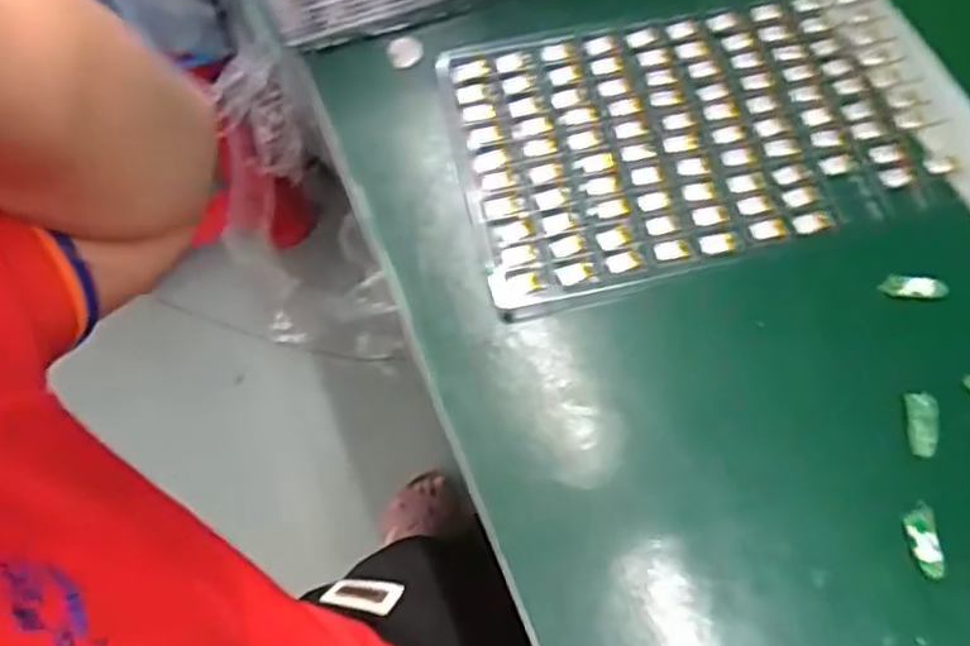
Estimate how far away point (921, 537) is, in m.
0.335
